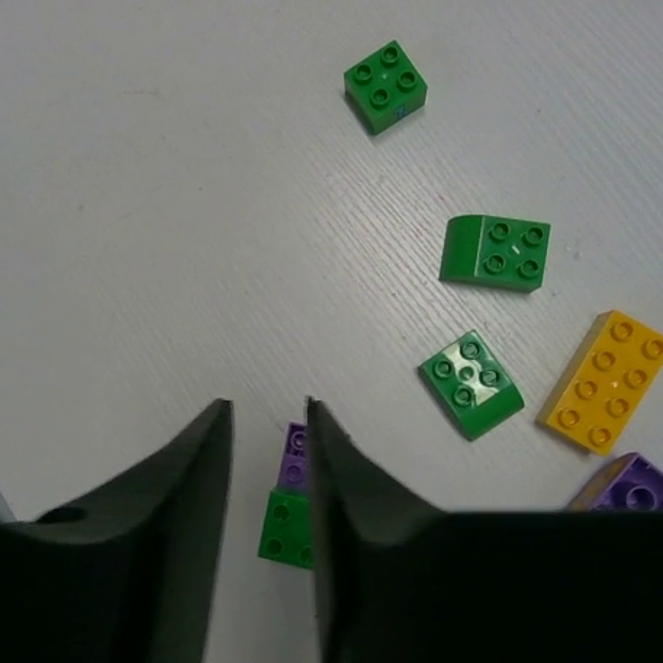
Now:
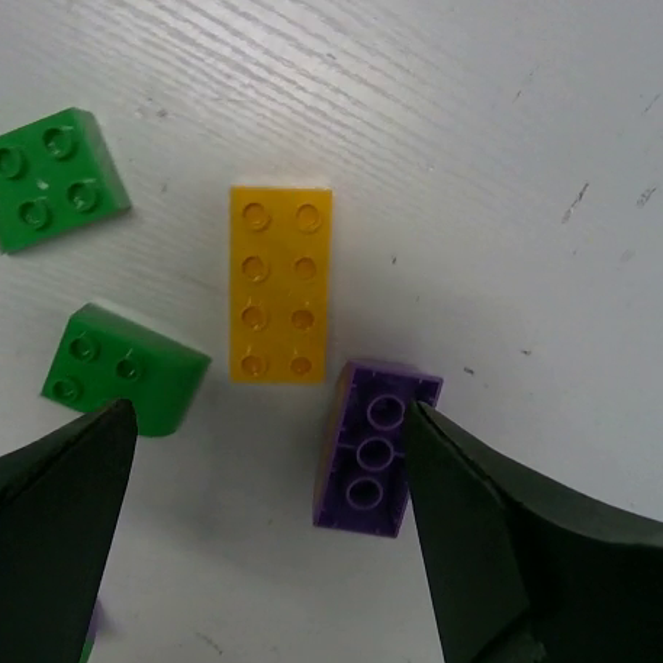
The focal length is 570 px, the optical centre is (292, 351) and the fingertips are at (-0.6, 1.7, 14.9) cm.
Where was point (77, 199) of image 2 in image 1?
[525, 269]
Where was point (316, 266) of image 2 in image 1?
[646, 379]
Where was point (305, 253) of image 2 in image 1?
[643, 368]
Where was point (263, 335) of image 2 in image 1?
[587, 403]
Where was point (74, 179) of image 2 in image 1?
[531, 258]
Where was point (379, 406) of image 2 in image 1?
[637, 494]
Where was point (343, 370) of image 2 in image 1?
[624, 456]
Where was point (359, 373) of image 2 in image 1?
[637, 462]
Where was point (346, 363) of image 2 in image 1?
[630, 452]
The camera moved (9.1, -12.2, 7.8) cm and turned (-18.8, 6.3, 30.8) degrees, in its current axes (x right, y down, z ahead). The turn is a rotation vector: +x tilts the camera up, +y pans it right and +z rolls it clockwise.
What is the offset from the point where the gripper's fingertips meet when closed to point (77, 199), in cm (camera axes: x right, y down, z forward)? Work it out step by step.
In image 1: (525, 269)
Lens distortion: small
Corrected for the turn = (525, 269) rotated by (18.8, -6.3, -30.8) degrees = (350, -32)
Disparity in x = 350 - 77 = 273 px
Pixels from centre = 350 - 292 = 58 px
Depth = (focal length × move right - pixels from centre × move ahead) / disparity = (570 × 9.1 - 58 × 7.8) / 273 = (5187 - 452.4) / 273 = 4734.6 / 273 = 17.3 cm
Right of the camera = (x - centre x) × depth / focal length = (77 - 292) × 17.3 / 570 = -6.5 cm
Down from the camera = (y - centre y) × depth / focal length = (199 - 351) × 17.3 / 570 = -4.6 cm
Offset = (right, down, depth) - fingertips = (-6.5, -4.6, 17.3) - (-0.6, 1.7, 14.9) = (-5.9, -6.3, 2.4) cm
Between the fingers? no
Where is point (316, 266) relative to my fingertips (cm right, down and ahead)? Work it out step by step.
In image 1: (646, 379)
Lens distortion: small
Corrected for the turn = (646, 379) rotated by (18.8, -6.3, -30.8) degrees = (508, 22)
Disparity in y = 22 - 266 = -244 px
Pixels from centre = 22 - 351 = -329 px
Depth = (focal length × move down - pixels from centre × move ahead) / disparity = (570 × (-12.2) - (-329) × 7.8) / (-244) = (-6954 - (-2566.2)) / (-244) = -4387.8 / (-244) = 18.0 cm
Right of the camera = (x - centre x) × depth / focal length = (316 - 292) × 18.0 / 570 = 0.8 cm
Down from the camera = (y - centre y) × depth / focal length = (266 - 351) × 18.0 / 570 = -2.7 cm
Offset = (right, down, depth) - fingertips = (0.8, -2.7, 18.0) - (-0.6, 1.7, 14.9) = (1.4, -4.4, 3.1) cm
Between the fingers? no
